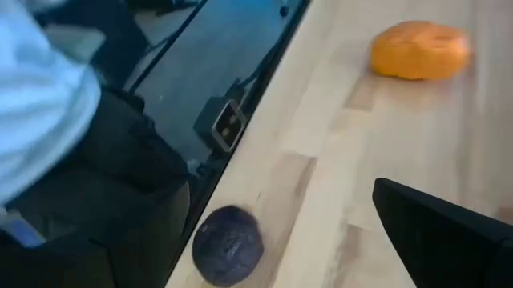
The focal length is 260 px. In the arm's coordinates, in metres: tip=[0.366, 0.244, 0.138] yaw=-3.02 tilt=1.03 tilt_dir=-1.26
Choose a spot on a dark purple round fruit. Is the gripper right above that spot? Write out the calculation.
Dark purple round fruit: pixel (227, 243)
Where the gripper would land: (323, 263)
Gap right in the image ≈ -0.066 m
Gap up in the image ≈ 0.007 m
Image right, in the arm's axes = (cos(yaw), sin(yaw)) = (cos(-3.02), sin(-3.02)) = (-0.993, -0.121)
Image up, in the arm's axes = (-sin(yaw), cos(yaw)) = (0.121, -0.993)
Move = gap right × image right + gap up × image up = -0.066 × (-0.993, -0.121) + 0.007 × (0.121, -0.993) = (0.066, 0.001) m
New position = tip + move = (0.366, 0.244) + (0.066, 0.001) = (0.432, 0.245) m
Distance to move = √(0.066² + 0.001²) = 0.066 m
Lined up (within 0.02 m)? 0.066 ≥ 0.02, so no
